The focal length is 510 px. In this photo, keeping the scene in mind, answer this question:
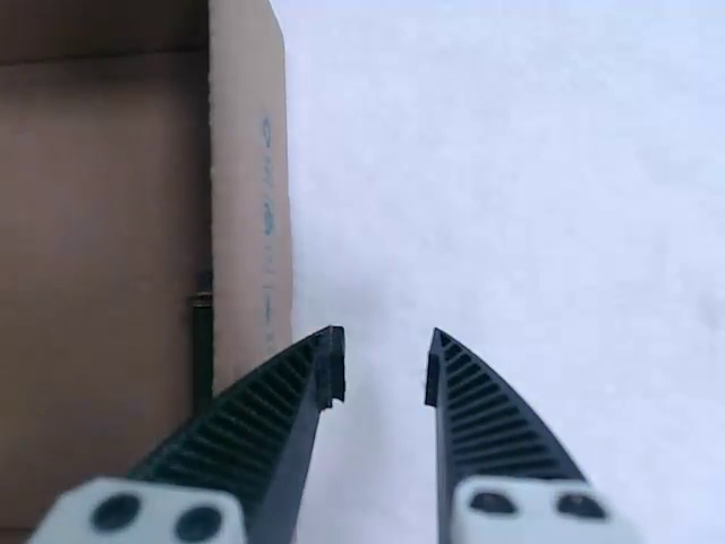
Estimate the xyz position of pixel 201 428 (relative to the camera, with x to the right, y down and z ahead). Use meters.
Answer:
(-0.032, 0.029, 0.095)

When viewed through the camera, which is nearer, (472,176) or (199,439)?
(199,439)

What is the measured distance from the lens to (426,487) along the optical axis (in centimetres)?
14.8

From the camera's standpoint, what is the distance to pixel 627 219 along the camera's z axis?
14.3 centimetres

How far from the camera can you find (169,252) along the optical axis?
0.159m

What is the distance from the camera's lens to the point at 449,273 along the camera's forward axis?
0.146m

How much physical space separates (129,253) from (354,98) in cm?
8.4

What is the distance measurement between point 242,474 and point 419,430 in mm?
72

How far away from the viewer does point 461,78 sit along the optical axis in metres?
0.147

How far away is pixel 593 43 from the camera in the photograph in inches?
5.67

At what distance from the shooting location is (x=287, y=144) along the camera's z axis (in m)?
0.151

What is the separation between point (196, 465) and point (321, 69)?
0.113 m

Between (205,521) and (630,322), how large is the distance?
0.120 metres

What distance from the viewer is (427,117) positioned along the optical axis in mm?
148

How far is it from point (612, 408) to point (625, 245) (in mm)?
45

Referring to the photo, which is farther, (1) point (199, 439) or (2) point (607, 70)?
(2) point (607, 70)

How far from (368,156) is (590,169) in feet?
0.206

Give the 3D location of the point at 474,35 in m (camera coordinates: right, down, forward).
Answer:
(0.029, -0.068, 0.147)

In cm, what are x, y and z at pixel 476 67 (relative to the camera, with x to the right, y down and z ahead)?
(3.0, -5.9, 14.7)

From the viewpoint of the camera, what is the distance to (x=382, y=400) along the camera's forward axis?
148mm
